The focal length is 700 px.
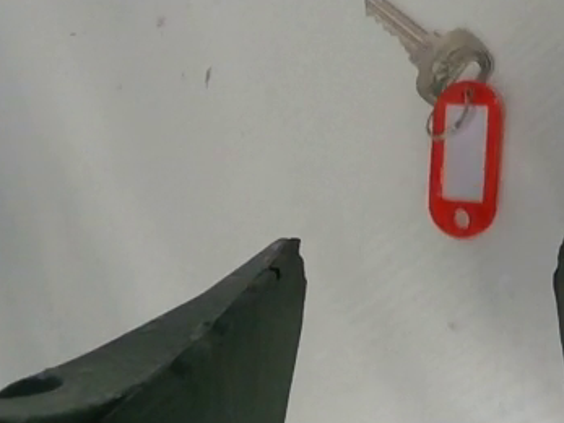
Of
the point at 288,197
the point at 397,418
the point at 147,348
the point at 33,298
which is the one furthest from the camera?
the point at 33,298

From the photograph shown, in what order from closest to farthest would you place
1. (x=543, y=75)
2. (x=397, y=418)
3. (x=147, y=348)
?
(x=147, y=348) → (x=543, y=75) → (x=397, y=418)

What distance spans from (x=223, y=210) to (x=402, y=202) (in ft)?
0.258

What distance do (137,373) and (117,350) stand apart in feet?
0.038

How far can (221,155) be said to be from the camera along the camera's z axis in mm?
278

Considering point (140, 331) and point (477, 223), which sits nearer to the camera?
point (140, 331)

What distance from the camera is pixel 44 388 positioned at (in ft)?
0.267

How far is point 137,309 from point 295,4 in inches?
5.62

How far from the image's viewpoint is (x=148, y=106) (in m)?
0.303

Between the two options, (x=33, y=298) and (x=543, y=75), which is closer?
(x=543, y=75)

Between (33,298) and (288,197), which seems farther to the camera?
(33,298)

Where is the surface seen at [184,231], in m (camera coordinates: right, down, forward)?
(-0.037, 0.008, 0.292)

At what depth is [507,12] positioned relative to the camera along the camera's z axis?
0.201 m

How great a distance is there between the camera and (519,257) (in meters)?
0.203

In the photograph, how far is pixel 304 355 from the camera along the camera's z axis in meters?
0.256

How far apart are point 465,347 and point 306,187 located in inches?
3.12

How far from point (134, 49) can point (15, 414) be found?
261mm

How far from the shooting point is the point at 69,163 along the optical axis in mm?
337

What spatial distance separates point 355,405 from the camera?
0.244 metres

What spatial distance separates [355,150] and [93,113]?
5.39 inches

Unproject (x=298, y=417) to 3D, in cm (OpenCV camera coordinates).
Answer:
(0.7, 7.3, 26.0)

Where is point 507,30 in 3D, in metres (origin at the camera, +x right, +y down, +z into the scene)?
(0.068, -0.055, 0.201)

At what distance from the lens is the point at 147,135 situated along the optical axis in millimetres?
304
